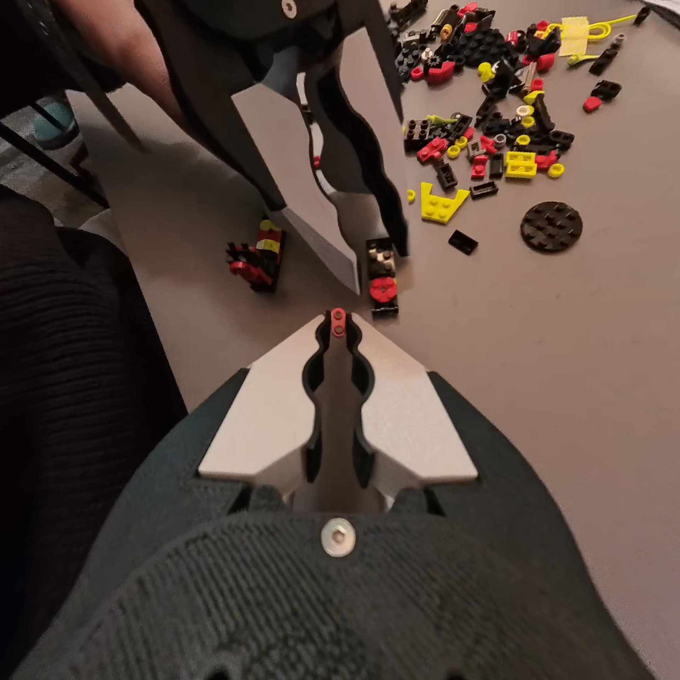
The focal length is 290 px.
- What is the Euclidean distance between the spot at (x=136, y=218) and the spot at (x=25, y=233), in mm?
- Approx. 76 mm
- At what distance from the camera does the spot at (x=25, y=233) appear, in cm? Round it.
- Approx. 16 cm
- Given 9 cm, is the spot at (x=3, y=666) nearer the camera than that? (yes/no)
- No
